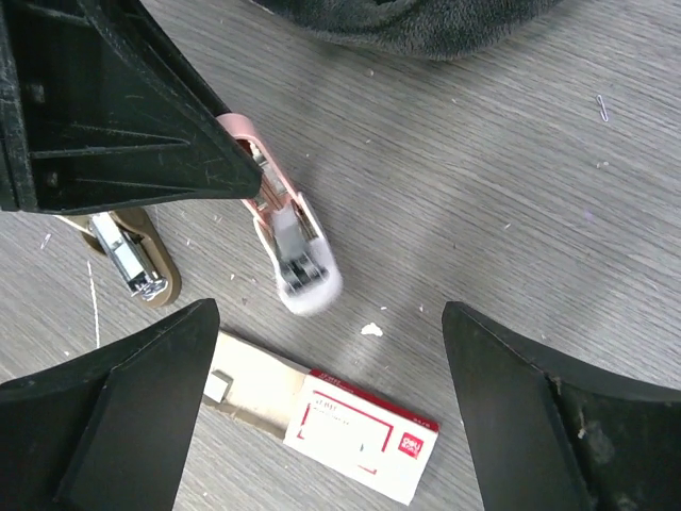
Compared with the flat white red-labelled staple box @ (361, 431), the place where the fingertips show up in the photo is higher.
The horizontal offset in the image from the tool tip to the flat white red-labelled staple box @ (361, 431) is 0.6 inches to the right.
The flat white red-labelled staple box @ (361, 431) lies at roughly 7.9 inches from the camera.
